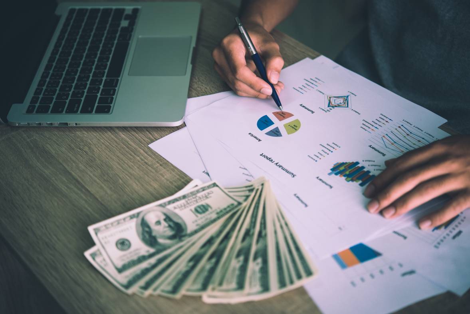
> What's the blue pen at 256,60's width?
1.0 cm
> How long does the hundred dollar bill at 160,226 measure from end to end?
14.8 cm
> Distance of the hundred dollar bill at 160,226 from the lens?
54.1 cm
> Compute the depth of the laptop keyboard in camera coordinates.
71.1 cm
